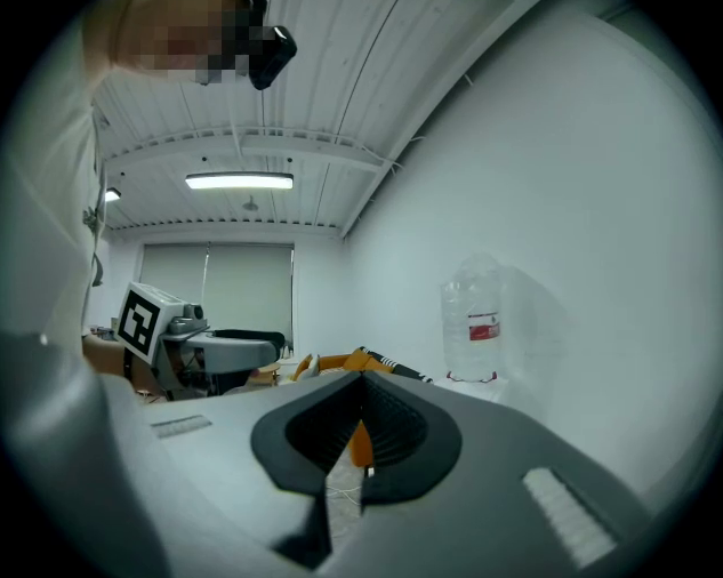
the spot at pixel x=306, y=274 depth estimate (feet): 10
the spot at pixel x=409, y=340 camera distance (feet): 5
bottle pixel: x=474, y=321
